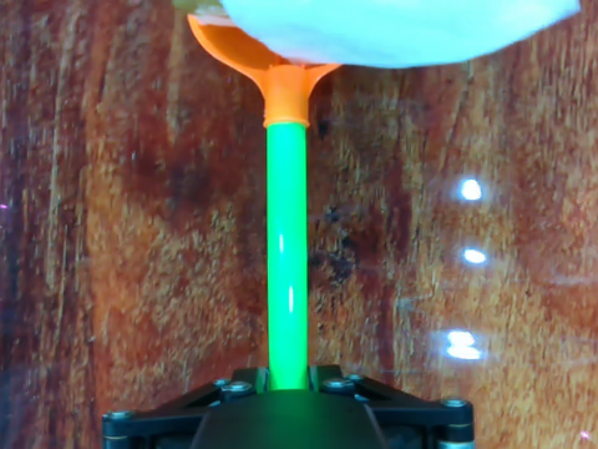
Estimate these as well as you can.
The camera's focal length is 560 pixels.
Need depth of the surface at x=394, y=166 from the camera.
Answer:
34.0 cm
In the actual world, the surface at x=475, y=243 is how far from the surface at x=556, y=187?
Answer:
5.8 cm
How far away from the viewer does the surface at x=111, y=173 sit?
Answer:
34.2 cm
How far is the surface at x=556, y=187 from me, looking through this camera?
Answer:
34.0 cm
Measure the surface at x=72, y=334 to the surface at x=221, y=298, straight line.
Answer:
9.3 cm
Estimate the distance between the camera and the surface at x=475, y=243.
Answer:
33.9 cm
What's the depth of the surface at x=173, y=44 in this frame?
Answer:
34.1 cm
